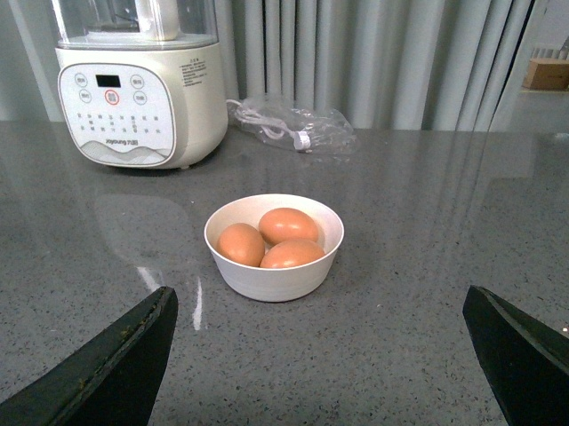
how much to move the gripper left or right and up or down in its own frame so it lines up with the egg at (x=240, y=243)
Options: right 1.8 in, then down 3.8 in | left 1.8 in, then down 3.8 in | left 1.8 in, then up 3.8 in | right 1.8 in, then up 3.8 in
left 1.8 in, then down 3.8 in

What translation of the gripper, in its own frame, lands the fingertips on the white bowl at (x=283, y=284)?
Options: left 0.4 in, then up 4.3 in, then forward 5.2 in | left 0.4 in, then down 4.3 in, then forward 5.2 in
left 0.4 in, then down 4.3 in, then forward 5.2 in

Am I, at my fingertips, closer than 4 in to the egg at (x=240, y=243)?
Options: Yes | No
No

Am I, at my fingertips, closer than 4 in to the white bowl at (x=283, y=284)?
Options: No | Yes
No

